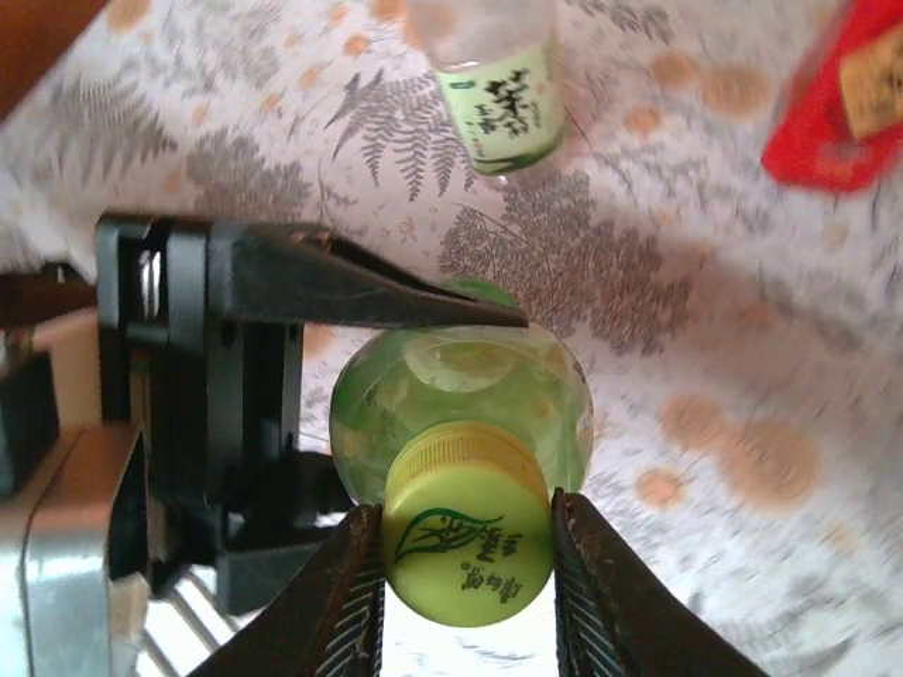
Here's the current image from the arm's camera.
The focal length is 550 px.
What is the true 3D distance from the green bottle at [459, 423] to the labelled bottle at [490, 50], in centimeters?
~19.4cm
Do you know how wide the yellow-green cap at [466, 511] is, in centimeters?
About 2.6cm.
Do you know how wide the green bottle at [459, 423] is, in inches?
2.4in or so.
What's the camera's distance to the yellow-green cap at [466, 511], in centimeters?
The depth is 8.5cm.
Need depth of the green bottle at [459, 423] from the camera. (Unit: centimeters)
Depth: 9.7cm.
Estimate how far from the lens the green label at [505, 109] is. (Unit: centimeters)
Close to 26.6cm.
